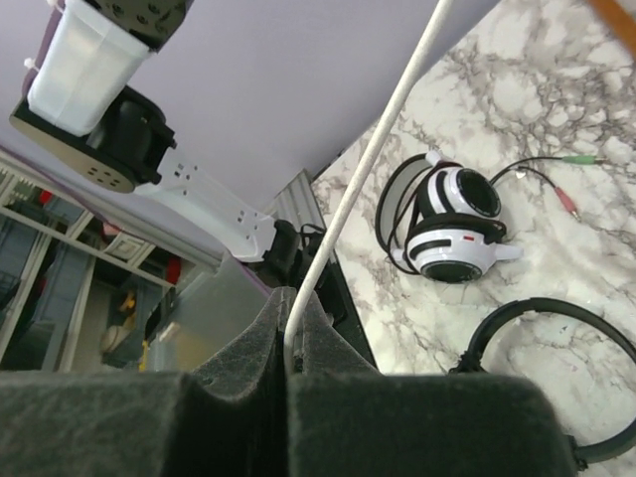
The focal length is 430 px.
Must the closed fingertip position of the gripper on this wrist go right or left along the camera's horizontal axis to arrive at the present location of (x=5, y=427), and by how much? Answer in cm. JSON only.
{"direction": "left", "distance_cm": 1.7}

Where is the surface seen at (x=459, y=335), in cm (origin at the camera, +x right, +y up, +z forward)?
(16.2, -11.1, 49.4)

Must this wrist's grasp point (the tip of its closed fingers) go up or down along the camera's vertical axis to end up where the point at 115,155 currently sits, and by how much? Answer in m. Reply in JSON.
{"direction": "up", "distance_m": 0.101}

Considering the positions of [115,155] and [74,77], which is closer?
[74,77]

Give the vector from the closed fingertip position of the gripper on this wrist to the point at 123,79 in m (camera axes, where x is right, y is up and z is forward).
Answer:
(-0.142, 0.141, 0.178)

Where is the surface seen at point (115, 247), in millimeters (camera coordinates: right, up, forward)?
(-1229, -57, 2601)

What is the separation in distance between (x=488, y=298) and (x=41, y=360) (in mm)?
2241

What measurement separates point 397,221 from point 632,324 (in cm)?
32.2

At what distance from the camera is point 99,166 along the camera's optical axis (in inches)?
16.47

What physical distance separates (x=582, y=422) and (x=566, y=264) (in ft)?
0.51

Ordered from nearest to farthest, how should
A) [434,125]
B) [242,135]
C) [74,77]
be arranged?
1. [74,77]
2. [434,125]
3. [242,135]

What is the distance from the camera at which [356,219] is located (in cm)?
72.2

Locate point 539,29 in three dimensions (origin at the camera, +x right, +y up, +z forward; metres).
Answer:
(0.321, 0.304, 0.624)

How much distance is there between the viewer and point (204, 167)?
33.74 inches

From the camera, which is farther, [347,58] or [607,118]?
[347,58]

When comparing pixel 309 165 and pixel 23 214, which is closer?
pixel 309 165

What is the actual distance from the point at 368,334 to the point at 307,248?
0.19 m

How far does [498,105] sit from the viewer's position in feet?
2.01

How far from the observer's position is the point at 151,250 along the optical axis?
270.2 centimetres

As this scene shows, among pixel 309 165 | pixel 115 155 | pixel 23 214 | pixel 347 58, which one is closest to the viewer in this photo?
pixel 115 155

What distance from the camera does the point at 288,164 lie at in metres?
0.90

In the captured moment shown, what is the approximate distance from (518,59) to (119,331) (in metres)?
2.80

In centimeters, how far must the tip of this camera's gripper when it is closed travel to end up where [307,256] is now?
52.9

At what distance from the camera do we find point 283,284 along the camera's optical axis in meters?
0.64

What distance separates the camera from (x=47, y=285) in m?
2.31

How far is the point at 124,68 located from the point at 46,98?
0.329ft

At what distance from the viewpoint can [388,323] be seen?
575 mm
